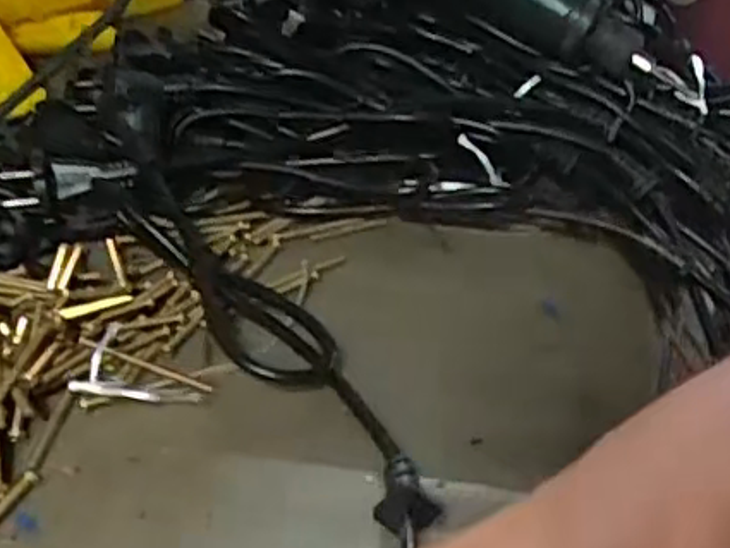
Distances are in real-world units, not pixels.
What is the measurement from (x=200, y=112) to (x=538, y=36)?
19.6cm

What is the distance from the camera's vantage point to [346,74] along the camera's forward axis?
49.9 centimetres

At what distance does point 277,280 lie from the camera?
441 mm

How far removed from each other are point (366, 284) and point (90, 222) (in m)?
0.13

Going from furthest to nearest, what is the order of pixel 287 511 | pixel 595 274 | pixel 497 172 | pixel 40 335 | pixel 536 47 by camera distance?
pixel 536 47, pixel 497 172, pixel 595 274, pixel 40 335, pixel 287 511

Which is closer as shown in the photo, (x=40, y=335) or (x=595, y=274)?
(x=40, y=335)

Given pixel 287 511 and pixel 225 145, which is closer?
pixel 287 511

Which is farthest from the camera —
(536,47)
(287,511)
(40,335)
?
(536,47)

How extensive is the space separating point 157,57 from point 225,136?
56 mm

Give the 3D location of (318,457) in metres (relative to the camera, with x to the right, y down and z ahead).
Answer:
(-0.016, 0.066, 0.346)

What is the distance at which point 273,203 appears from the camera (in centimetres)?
47.1

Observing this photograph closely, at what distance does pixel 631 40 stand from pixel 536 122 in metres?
0.10

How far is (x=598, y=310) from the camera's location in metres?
0.42

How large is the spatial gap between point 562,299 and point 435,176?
0.10 meters

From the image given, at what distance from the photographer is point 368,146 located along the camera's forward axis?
0.48 m

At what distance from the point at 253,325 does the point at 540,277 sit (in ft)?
0.44

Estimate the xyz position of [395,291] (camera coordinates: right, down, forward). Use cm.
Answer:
(1.5, 0.8, 43.8)

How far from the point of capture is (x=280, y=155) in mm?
479

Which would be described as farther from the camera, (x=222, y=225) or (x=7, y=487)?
(x=222, y=225)

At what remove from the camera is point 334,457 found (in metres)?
0.35

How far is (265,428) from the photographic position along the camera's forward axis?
1.164ft

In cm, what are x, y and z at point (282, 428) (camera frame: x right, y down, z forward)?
(-2.9, 5.6, 35.4)

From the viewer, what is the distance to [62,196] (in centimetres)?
44.3
